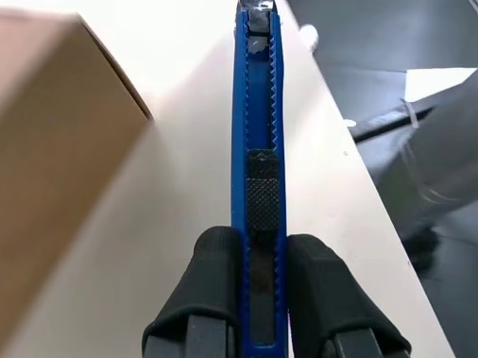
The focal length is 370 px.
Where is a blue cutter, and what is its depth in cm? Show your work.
Position in the image: (258, 142)
Edges: (231, 199), (285, 198)
Span in pixels = sqrt((285 - 231)^2 + (199 - 198)^2) = 54 px
True span ≈ 1.5 cm
Depth = focal length * true span / span in pixels = 370 * 1.5 / 54 = 10.3 cm
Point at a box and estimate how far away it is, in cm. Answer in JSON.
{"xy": [8, 190], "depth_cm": 14.5}
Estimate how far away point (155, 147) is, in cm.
19.8
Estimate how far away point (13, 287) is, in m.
0.165
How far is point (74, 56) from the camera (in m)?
0.150
